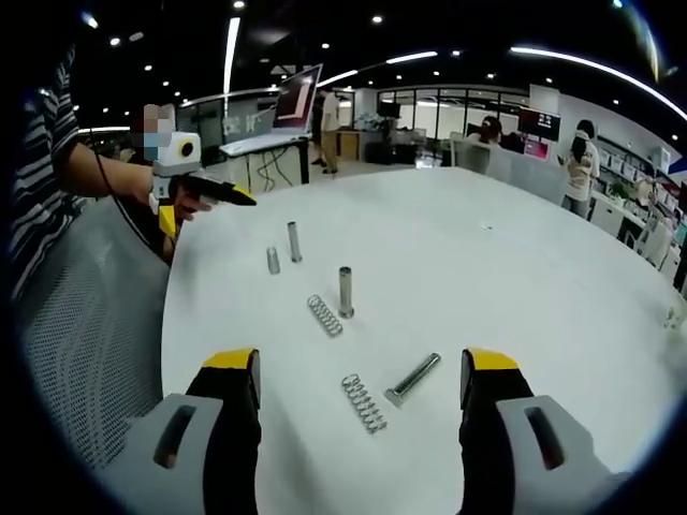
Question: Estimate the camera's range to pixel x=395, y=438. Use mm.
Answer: 123 mm

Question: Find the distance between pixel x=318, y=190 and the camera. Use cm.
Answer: 61.9 cm

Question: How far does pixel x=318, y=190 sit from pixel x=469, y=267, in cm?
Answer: 46.0 cm

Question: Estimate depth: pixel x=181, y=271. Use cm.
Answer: 29.4 cm

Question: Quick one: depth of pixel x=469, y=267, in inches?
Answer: 12.0 in

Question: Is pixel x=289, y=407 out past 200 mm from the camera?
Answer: nope

